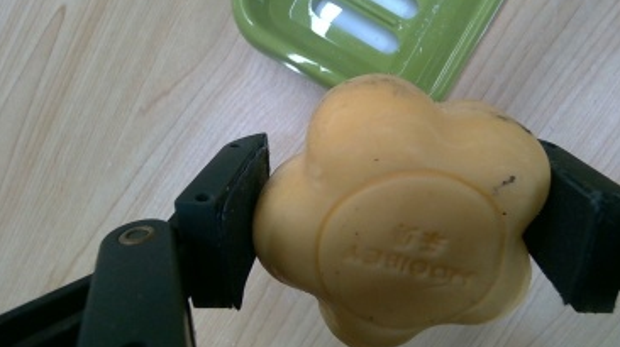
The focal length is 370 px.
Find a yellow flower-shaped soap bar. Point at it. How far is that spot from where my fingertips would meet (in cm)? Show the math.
Where the fingertips would meet: at (380, 178), depth ≈ 11.4 cm
Yellow flower-shaped soap bar: at (397, 209), depth ≈ 6.1 cm
Forward = object depth - fingertip depth = 6.1 - 11.4 = -5.3 cm
Right of the fingertips ≈ -0.2 cm
Down from the fingertips ≈ 0.2 cm
Distance = √(forward² + right² + down²) = √((-5.3)² + (-0.2)² + 0.2²) = 5.3 cm
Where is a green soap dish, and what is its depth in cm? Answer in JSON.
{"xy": [353, 14], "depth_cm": 16.5}
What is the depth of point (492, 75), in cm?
17.4
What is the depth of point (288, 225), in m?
0.066
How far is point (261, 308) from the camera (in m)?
0.194
